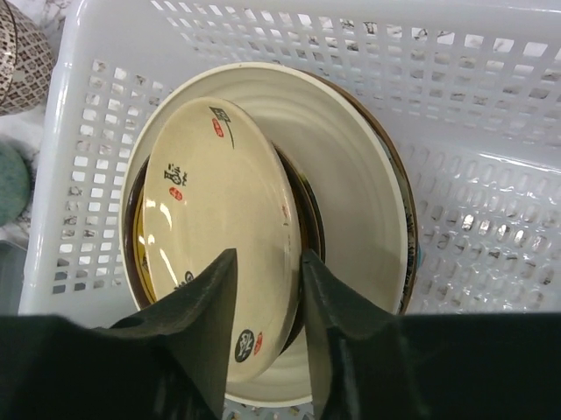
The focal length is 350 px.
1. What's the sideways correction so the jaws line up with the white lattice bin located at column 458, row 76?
right by 8.8 cm
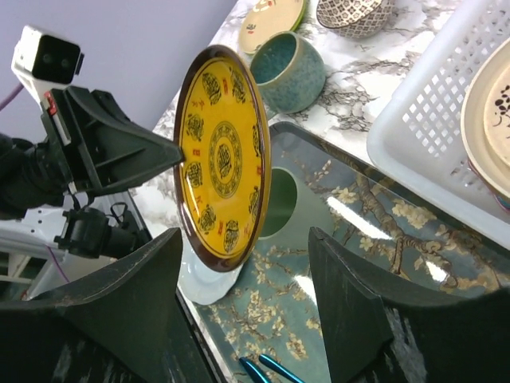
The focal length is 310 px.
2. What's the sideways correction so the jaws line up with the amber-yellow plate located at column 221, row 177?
left by 2.0 cm
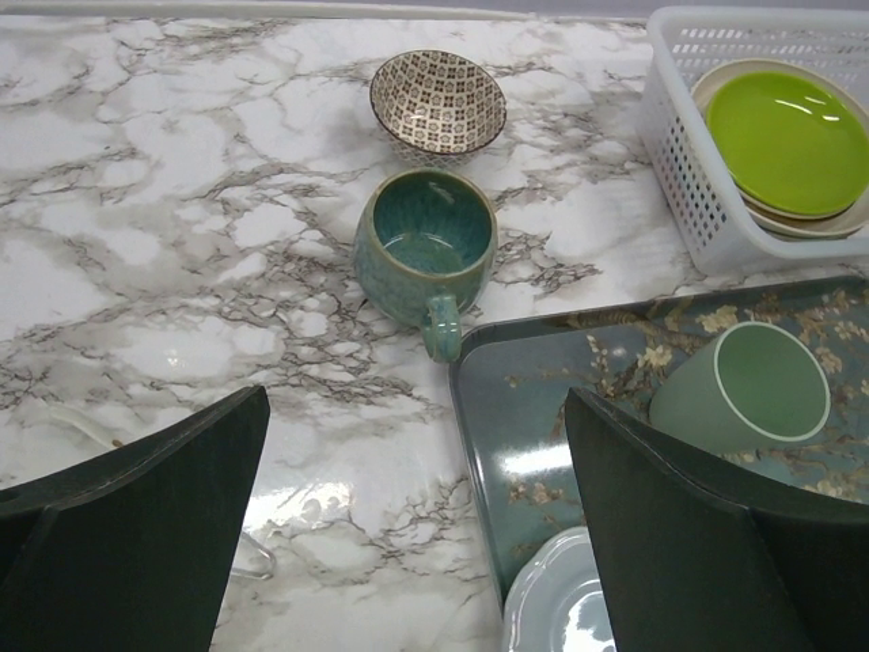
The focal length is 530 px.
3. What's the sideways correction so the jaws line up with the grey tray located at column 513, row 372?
right by 6.6 cm
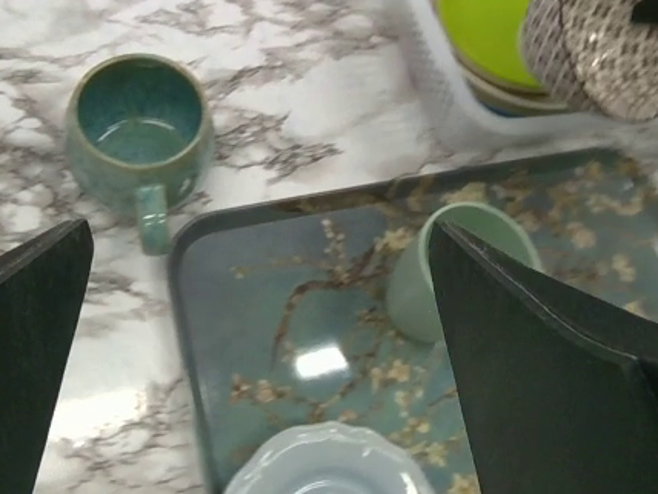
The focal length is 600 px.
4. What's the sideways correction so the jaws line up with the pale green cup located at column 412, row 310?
right by 9.0 cm
